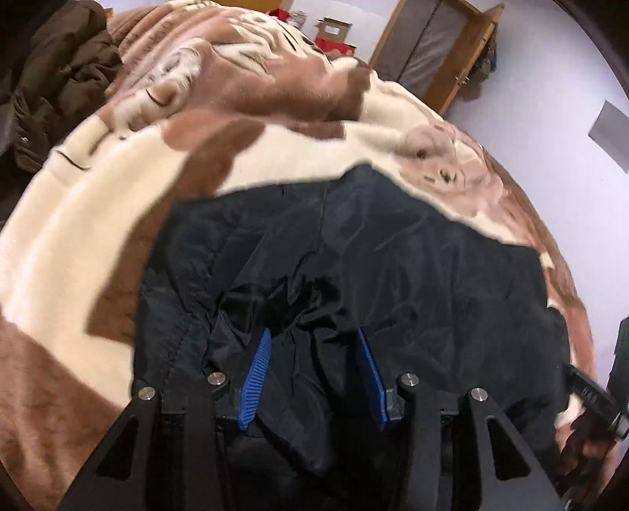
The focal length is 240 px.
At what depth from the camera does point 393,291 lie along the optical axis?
0.129 metres

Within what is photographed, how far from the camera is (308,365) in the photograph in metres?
0.112

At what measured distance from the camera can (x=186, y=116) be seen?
266mm

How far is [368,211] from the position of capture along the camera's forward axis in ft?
0.500

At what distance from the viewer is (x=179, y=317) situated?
0.115 meters

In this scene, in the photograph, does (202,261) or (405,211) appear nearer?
(202,261)

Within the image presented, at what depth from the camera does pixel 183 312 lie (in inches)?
4.57

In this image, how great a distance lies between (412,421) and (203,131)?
1.185 ft

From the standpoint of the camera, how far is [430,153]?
1.410 ft

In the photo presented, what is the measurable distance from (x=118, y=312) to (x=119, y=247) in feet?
0.200

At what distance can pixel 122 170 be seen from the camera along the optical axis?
18.1 centimetres

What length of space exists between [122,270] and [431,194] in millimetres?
440

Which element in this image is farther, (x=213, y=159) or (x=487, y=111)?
(x=487, y=111)

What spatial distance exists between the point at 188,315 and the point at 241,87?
0.372 metres

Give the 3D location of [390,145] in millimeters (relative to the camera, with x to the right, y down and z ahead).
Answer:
(144, -226, 379)

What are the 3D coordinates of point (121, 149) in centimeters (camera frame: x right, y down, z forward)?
(-21.9, -14.0, 19.0)

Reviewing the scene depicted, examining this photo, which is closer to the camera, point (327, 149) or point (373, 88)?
point (327, 149)

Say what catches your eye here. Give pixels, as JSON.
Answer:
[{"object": "brown-and-cream blanket", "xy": [98, 203]}, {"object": "black jacket", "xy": [393, 255]}, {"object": "wooden-framed door", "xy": [436, 50]}]
